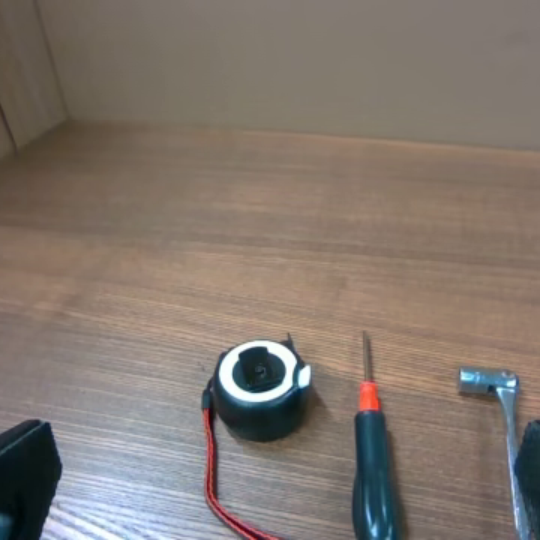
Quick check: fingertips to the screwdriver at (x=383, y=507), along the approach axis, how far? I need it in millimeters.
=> 82 millimeters
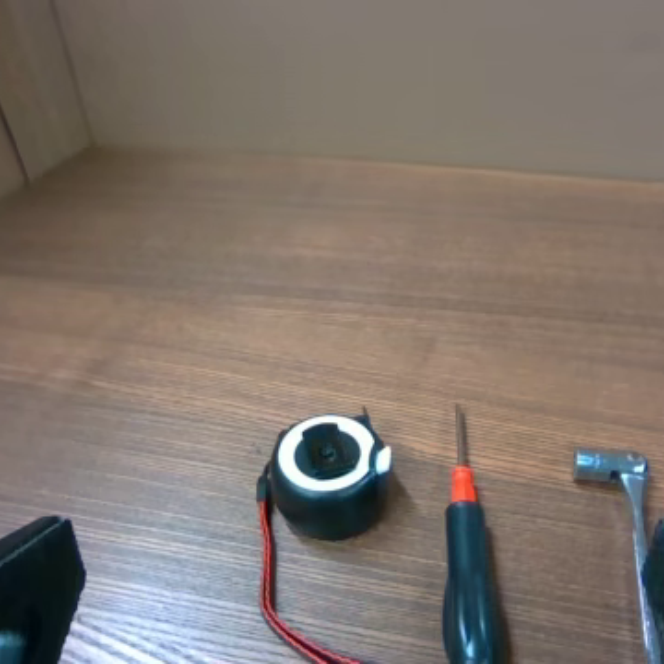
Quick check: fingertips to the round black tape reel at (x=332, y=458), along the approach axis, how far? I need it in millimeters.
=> 150 millimeters
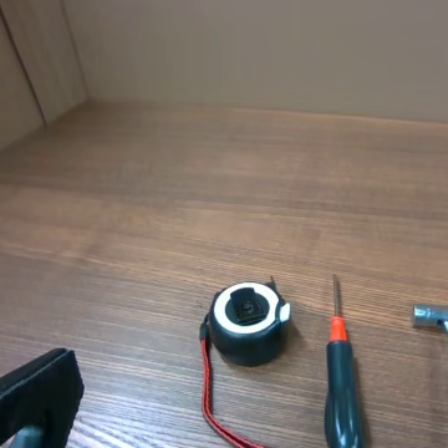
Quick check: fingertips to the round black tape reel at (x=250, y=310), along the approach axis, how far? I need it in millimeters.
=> 148 millimeters
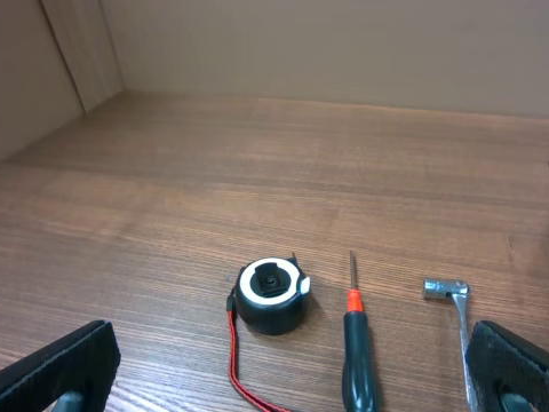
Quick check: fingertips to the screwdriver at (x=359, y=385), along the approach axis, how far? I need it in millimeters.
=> 82 millimeters
